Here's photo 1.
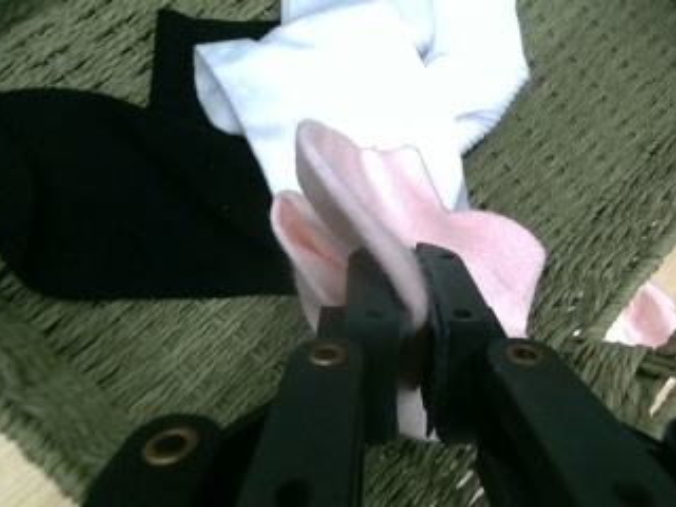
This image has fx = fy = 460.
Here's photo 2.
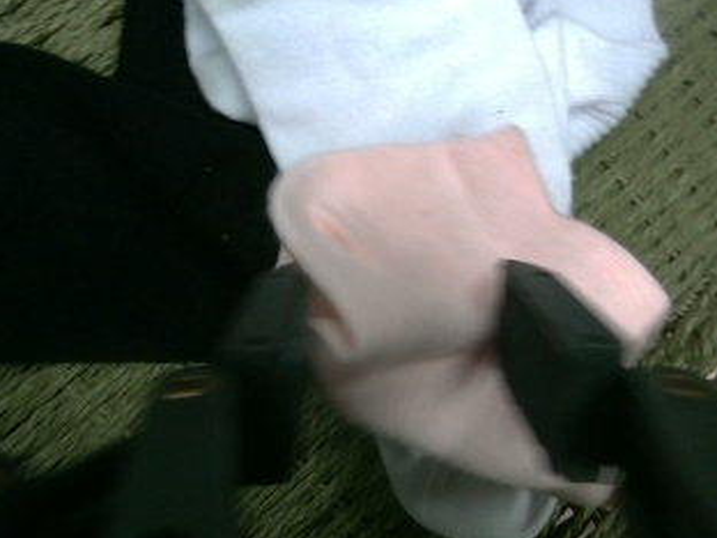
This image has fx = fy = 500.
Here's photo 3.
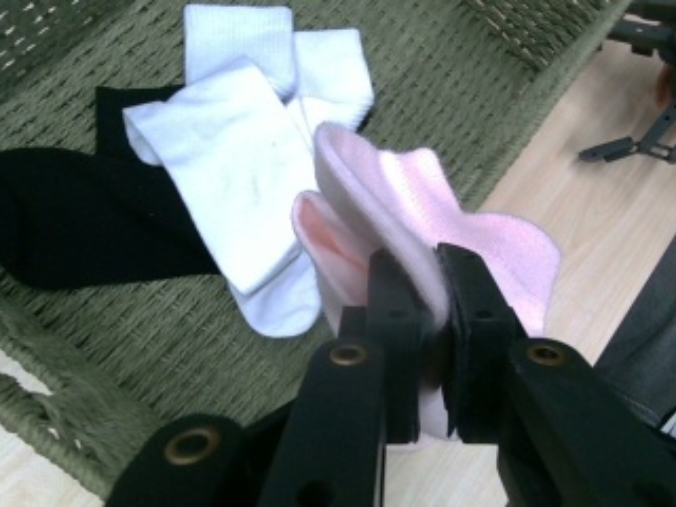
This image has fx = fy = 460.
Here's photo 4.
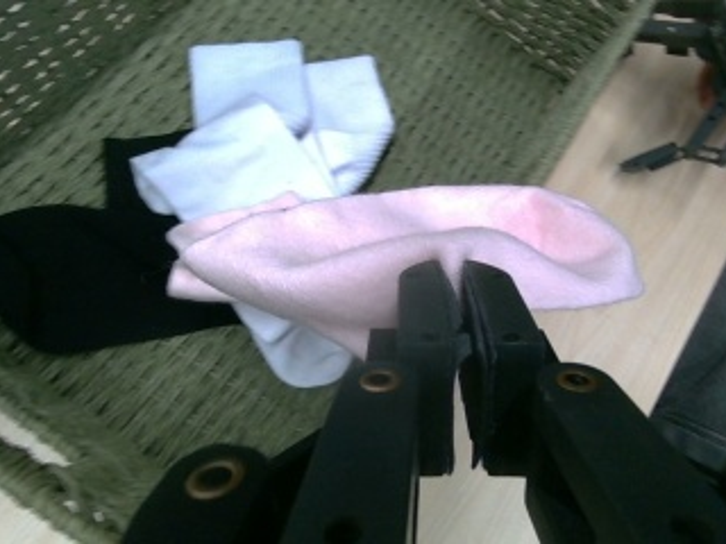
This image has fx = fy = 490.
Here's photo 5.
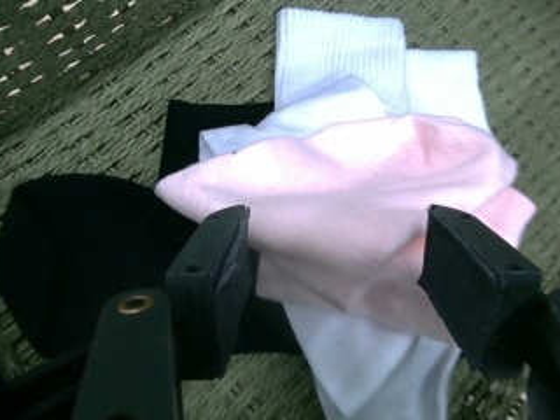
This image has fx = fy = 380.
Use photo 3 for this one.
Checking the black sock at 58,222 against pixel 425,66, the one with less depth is the black sock at 58,222.
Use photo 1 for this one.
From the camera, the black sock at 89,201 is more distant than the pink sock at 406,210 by 4.0 centimeters.
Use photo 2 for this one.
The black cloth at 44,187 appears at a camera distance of 12.4 centimeters.
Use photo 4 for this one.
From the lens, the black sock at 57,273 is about 27.5 centimeters away.
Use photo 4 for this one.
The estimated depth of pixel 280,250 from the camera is 15.7 centimeters.
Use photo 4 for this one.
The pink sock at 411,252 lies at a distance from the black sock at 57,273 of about 22.7 centimeters.
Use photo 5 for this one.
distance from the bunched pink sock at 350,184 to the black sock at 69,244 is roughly 11.9 centimeters
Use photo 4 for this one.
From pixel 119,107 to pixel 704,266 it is 42.6 centimeters.
